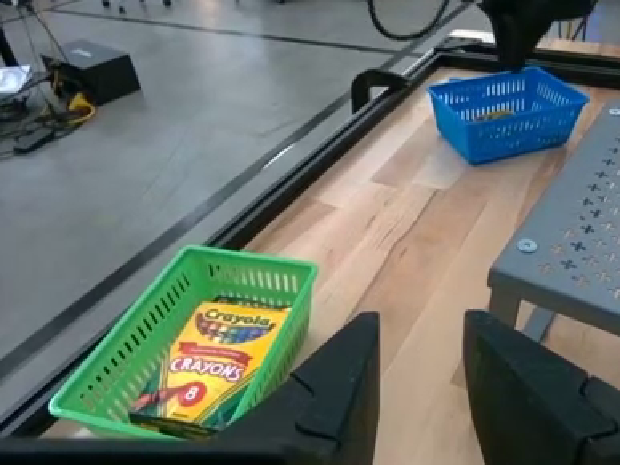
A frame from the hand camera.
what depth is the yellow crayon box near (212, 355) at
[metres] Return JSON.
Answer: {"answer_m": 0.36}
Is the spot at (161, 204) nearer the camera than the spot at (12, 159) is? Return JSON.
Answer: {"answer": true}
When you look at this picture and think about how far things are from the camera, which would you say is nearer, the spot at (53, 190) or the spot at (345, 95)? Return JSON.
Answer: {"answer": "spot at (53, 190)"}
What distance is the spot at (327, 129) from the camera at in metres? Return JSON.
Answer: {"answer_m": 2.50}
